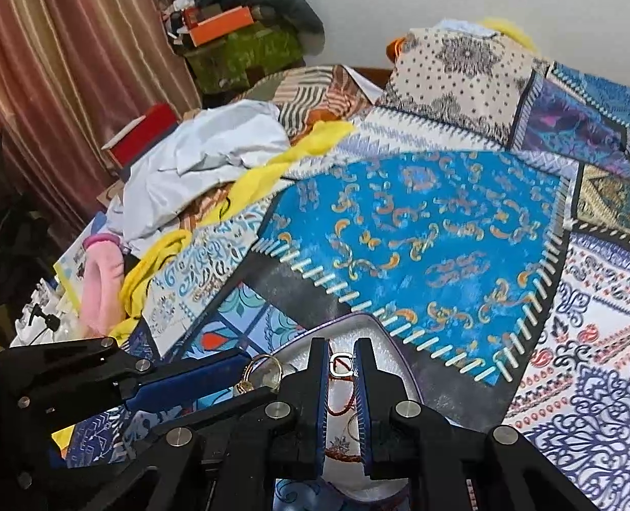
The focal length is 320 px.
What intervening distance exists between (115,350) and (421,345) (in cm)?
16.9

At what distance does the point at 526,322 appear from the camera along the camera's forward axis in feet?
0.53

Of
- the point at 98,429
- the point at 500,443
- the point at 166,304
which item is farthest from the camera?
the point at 166,304

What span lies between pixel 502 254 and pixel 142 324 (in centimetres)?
35.2

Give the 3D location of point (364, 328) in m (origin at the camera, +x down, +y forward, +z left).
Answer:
(0.039, 0.165, -0.027)

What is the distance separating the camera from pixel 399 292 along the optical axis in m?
0.20

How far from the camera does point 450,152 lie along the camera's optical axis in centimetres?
27.9

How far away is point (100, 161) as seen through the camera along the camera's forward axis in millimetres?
1311

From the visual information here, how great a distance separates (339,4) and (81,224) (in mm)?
1705

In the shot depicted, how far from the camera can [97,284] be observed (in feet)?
1.78

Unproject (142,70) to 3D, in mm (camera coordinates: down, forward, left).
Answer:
(-983, 1268, 921)

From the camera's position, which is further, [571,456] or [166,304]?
[166,304]

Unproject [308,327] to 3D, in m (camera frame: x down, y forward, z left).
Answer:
(0.046, 0.199, 0.004)

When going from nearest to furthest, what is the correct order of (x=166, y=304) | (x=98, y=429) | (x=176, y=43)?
1. (x=98, y=429)
2. (x=166, y=304)
3. (x=176, y=43)

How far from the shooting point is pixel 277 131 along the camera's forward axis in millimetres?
744

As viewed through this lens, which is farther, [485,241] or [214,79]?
[214,79]

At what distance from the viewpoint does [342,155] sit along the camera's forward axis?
1.419ft

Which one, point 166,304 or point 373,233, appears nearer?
point 373,233

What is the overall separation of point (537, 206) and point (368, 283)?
172mm

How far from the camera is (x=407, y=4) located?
993 mm

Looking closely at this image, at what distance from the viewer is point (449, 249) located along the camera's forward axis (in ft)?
0.68

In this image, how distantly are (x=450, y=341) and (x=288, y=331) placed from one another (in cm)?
10.3

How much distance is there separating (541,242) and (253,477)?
23.4 centimetres
